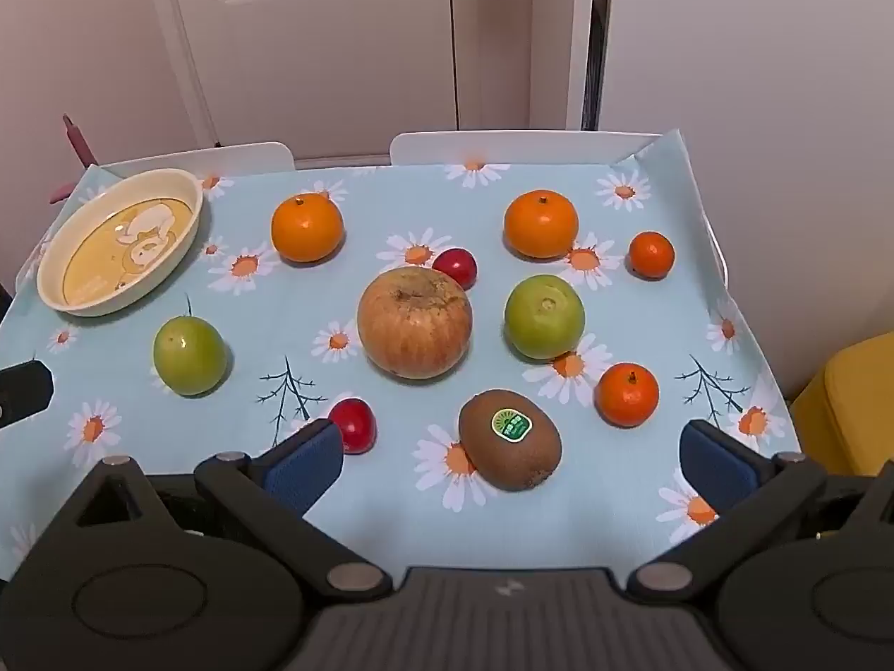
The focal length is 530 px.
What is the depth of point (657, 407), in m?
0.326
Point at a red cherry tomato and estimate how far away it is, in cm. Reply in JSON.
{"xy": [349, 414], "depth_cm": 29.7}
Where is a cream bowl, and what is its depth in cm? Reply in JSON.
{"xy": [149, 242], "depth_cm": 42.7}
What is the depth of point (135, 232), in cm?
44.0
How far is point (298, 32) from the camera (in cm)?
117.3
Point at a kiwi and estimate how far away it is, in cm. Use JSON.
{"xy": [514, 443], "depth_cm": 27.2}
